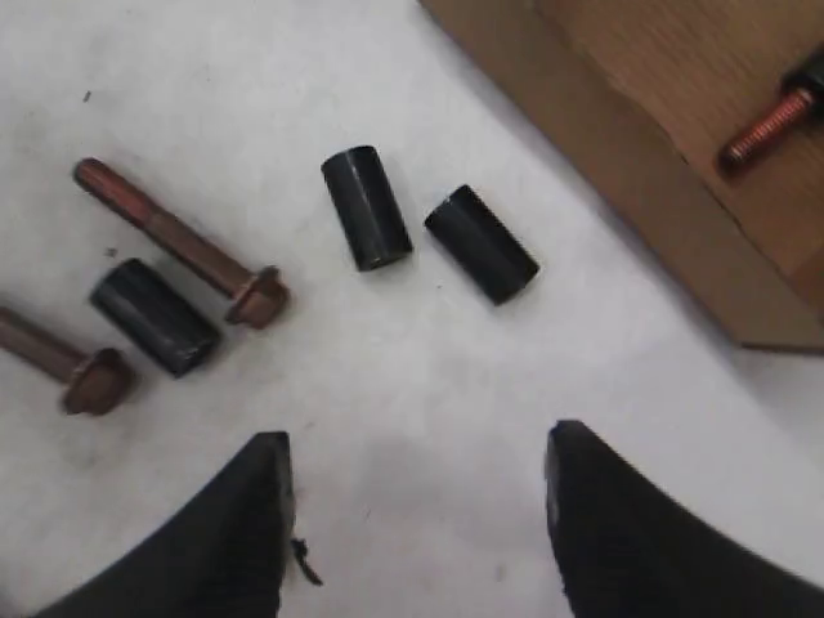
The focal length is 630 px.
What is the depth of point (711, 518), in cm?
19.6
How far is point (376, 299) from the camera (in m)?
0.206
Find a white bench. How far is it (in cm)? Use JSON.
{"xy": [388, 374], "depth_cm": 20.3}
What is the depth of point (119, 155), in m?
0.214
